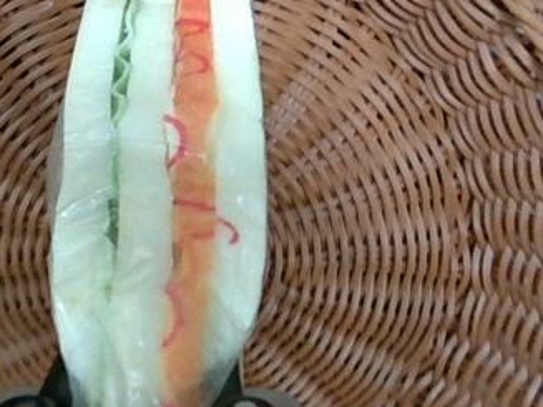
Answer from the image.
In camera coordinates, the spot at pixel (452, 316) has a depth of 10.2 in.
The distance of the spot at pixel (404, 404) from the sandwich at (156, 248) is about 6.4 in.
Weighing the spot at pixel (512, 236) against the sandwich at (156, 248) for camera distance, the nearer is the sandwich at (156, 248).
The spot at pixel (404, 404) is at a depth of 10.6 in.
When the spot at pixel (226, 183) and the spot at pixel (313, 156) are compared by camera distance, the farther is the spot at pixel (313, 156).
The estimated depth of the spot at pixel (284, 284) from the camera is 10.1 in.
